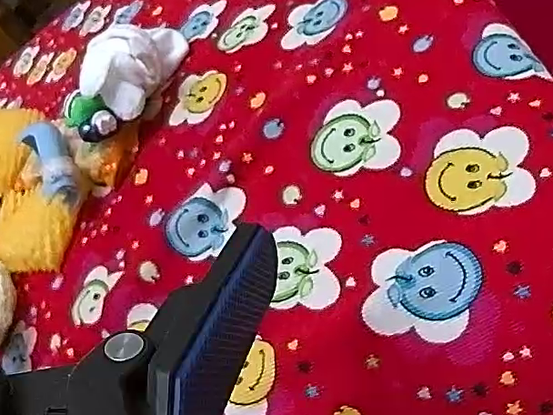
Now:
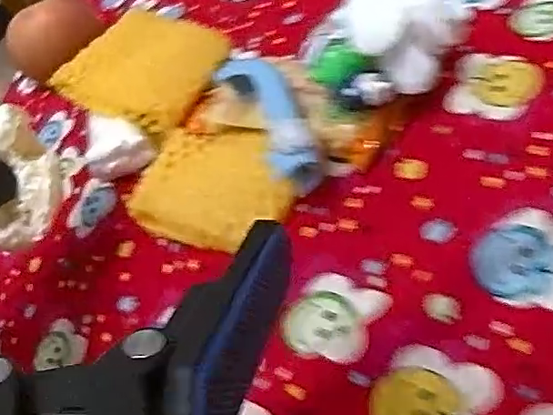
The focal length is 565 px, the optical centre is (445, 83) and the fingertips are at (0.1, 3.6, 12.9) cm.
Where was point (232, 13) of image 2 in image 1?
[51, 93]
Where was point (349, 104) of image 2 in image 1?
[90, 138]
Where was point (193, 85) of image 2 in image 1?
[15, 155]
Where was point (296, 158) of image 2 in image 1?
[55, 185]
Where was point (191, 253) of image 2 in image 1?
[25, 277]
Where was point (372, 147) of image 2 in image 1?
[114, 167]
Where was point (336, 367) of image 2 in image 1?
[92, 329]
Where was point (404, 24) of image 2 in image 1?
[109, 68]
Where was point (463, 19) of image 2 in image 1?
[183, 51]
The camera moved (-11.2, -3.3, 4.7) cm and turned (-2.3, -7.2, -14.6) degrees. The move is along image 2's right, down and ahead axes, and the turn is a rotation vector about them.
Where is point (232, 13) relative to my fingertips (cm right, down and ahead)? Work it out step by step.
In image 1: (51, 93)
Lens distortion: too large to triangulate
Estimated depth ≈ 34.4 cm
Right of the camera ≈ -13.8 cm
Down from the camera ≈ -4.5 cm
From the fingertips = (right, down, depth) - fingertips = (-13.8, -4.5, 34.4) - (0.1, 3.6, 12.9) = (-13.9, -8.1, 21.5) cm
Would the fingertips close on that exact spot? no
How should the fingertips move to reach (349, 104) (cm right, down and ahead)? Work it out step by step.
In image 1: (90, 138)
Lens distortion: too large to triangulate
Estimated depth ≈ 21.6 cm
Right of the camera = (x - centre x) × depth / focal length = (349 - 445) × 21.6 / 565 = -3.7 cm
Down from the camera = (y - centre y) × depth / focal length = (104 - 83) × 21.6 / 565 = 0.8 cm
From the fingertips = (right, down, depth) - fingertips = (-3.7, 0.8, 21.6) - (0.1, 3.6, 12.9) = (-3.8, -2.8, 8.7) cm
Would the fingertips close on that exact spot? no
